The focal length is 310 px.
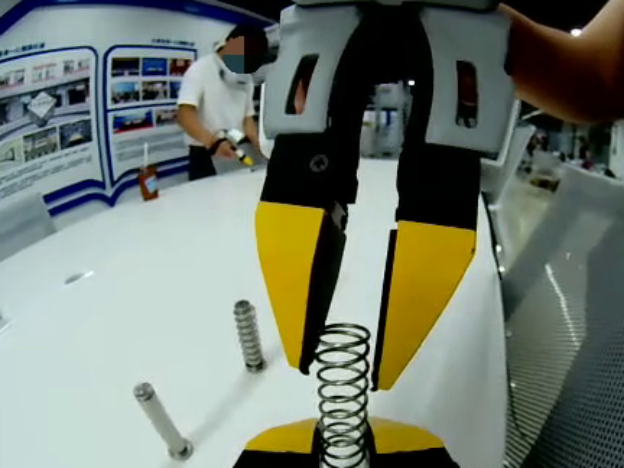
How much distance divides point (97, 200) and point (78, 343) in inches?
84.31

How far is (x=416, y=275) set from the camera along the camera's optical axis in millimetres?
70

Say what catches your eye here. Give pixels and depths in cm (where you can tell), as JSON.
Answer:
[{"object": "short metal pin", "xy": [162, 422], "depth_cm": 12.8}, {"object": "thin wire coil spring", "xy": [345, 393]}]

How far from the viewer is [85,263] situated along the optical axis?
0.459 metres

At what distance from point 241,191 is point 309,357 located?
0.889 meters

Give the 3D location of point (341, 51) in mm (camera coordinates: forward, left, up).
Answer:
(88, -8, 61)

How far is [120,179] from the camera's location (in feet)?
6.654

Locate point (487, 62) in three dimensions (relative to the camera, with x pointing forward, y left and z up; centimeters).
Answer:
(7.3, -5.2, 5.6)

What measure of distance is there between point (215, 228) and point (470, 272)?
446mm

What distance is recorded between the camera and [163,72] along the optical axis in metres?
2.155

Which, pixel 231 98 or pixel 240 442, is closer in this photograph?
pixel 240 442

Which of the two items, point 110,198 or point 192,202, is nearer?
point 192,202

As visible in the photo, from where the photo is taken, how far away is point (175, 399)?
18.6cm

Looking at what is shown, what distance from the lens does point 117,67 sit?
68.68 inches

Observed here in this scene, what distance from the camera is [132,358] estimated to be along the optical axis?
0.745 feet

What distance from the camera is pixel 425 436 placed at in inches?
2.96

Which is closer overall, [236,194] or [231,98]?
[236,194]

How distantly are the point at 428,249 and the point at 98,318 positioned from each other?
14.53 inches
